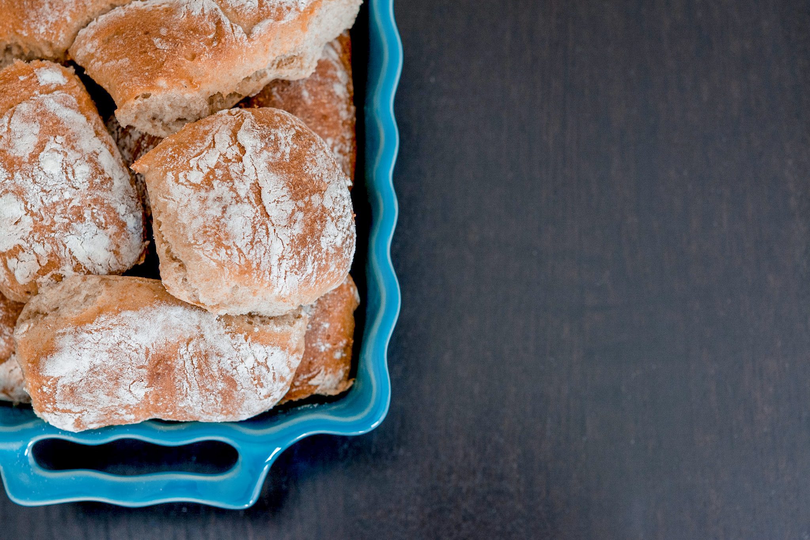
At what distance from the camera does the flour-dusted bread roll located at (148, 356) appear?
12.7 inches.
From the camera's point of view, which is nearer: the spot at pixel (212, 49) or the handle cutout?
The spot at pixel (212, 49).
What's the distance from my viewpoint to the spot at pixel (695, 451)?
15.9 inches.
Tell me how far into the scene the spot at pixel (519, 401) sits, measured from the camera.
15.6 inches.
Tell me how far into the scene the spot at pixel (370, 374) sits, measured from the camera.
13.9 inches.
